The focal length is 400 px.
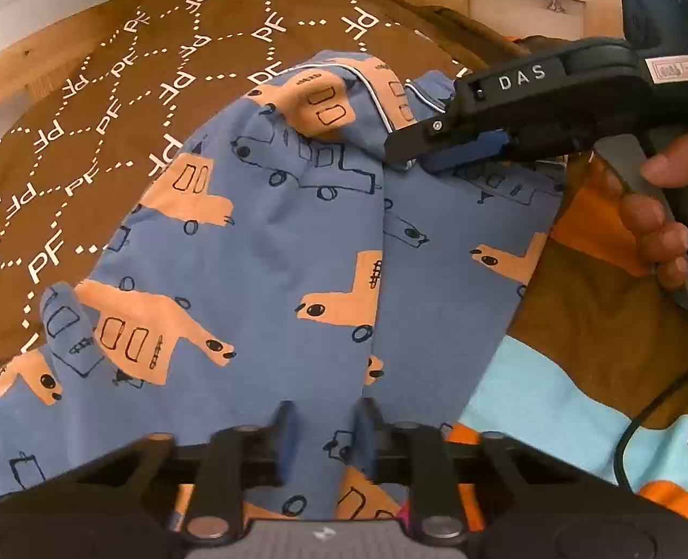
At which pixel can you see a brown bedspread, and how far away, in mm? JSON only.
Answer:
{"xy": [69, 119], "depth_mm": 285}

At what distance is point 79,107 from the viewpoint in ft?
0.951

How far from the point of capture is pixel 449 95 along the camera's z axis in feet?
0.869

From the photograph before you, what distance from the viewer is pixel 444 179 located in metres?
0.241

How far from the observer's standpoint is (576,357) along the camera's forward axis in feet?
0.533

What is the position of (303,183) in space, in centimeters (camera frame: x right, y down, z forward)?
(-2.3, -5.5, 22.3)

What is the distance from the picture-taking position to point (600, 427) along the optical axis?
14.1cm

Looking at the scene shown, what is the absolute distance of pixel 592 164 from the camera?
235 mm

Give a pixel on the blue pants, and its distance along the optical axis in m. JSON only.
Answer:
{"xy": [257, 263], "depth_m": 0.201}

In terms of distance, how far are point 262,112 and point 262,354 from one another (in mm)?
132

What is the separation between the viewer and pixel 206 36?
0.976ft

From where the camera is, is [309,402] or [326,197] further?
[326,197]

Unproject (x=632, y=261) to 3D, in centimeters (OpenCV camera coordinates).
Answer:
(16.7, -1.4, 18.7)

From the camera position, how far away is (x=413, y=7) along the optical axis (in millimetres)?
355

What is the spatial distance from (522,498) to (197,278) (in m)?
0.174

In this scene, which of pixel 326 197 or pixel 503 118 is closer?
pixel 503 118

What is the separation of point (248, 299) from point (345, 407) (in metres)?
0.073

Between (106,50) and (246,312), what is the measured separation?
35.9 cm

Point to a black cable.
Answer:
(645, 415)

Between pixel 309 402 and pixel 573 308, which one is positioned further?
pixel 573 308
